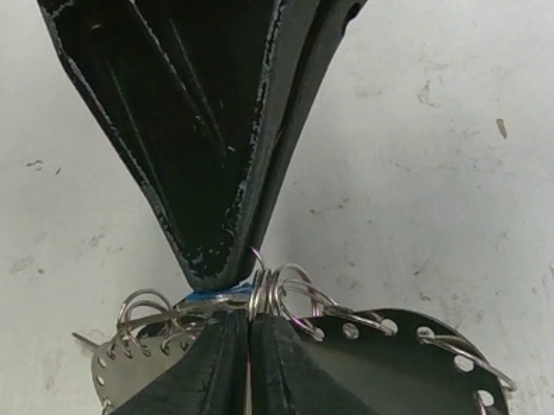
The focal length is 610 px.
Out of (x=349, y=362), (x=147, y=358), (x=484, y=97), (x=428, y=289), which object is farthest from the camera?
(x=484, y=97)

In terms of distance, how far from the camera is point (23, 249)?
0.950ft

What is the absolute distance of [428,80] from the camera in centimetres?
32.3

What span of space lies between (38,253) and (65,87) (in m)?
0.111

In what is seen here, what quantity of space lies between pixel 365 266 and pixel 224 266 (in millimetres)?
122

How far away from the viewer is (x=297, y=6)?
0.138 m

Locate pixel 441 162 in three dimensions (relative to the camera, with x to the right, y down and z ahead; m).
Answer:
(0.078, -0.021, 0.292)

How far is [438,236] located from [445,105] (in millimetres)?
78

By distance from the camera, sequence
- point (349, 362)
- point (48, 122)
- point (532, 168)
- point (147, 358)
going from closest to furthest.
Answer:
point (349, 362)
point (147, 358)
point (532, 168)
point (48, 122)

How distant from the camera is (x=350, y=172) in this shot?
0.294 meters

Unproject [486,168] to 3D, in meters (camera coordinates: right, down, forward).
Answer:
(0.097, -0.018, 0.288)

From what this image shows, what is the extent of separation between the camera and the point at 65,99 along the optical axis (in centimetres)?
34.5

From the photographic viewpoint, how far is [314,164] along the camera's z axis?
0.983 feet

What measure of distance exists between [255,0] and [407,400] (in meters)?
0.100

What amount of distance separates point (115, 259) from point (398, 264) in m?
0.129

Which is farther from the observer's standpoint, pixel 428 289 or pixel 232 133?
pixel 428 289

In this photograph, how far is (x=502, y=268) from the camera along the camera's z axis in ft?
0.844

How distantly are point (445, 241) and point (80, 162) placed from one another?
18.7 centimetres

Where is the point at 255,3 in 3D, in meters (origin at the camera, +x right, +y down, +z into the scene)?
(-0.005, -0.047, 0.146)

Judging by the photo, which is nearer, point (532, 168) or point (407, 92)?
point (532, 168)

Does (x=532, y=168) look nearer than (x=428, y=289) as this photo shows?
No

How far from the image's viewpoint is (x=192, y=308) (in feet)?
0.529

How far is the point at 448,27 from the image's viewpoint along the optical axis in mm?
344
